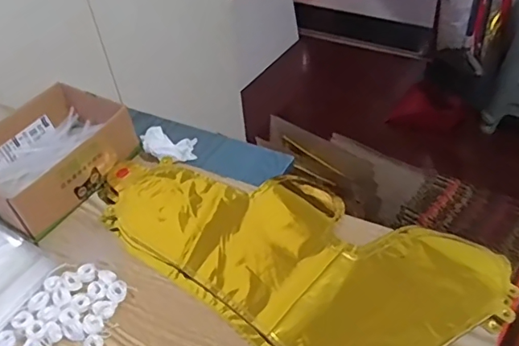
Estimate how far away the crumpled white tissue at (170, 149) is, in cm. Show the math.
Edge pixels: (140, 137), (196, 156)
Real size ≈ 7.7 cm
Apparent size = √((196 - 140)² + (156 - 137)²) = 59 px
Focal length ≈ 510 px
Depth = focal length × real size / apparent size = 510 × 7.7 / 59 = 66.6 cm
